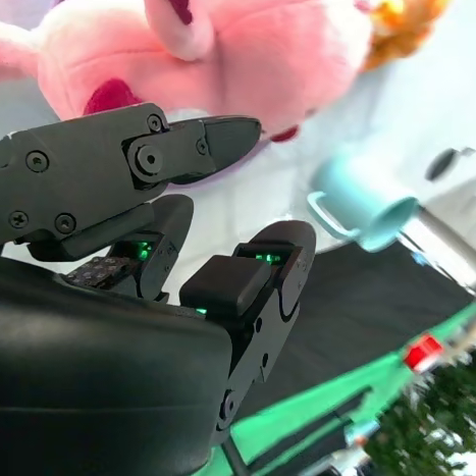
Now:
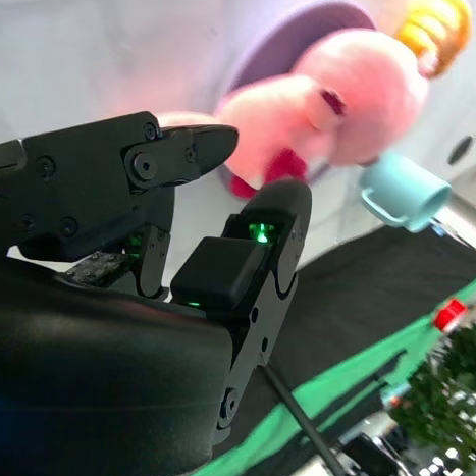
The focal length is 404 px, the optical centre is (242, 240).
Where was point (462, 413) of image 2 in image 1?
[438, 453]
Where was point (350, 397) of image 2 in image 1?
[306, 433]
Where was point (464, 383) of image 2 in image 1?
[442, 422]
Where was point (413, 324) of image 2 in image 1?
[380, 360]
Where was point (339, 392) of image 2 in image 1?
[292, 429]
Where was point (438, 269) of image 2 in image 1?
[414, 301]
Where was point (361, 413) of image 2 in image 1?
[323, 450]
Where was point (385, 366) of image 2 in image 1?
[347, 403]
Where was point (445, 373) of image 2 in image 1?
[424, 409]
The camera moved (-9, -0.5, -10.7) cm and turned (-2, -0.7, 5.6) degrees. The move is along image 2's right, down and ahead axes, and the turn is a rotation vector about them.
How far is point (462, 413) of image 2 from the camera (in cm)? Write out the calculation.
Match in image 1: (438, 453)
Lens distortion: small
Without the rotation = (438, 453) rotated by (2, 0.7, -5.6) degrees = (460, 417)
Parallax in y = 417 - 413 = 4 px, too small to triangulate
Depth by eye ≈ 467.5 cm
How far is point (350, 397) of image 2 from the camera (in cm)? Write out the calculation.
Match in image 1: (306, 433)
Lens distortion: small
Without the rotation = (306, 433) rotated by (2, 0.7, -5.6) degrees = (328, 409)
Parallax in x = 328 - 350 = -22 px
Pixels from centre = 328 - 242 = 86 px
Depth = (focal length × move right - pixels from centre × move ahead) / parallax = (404 × (-9) - 86 × (-10.7)) / (-22) = (-3636 - (-920.2)) / (-22) = -2715.8 / (-22) = 123.4 cm
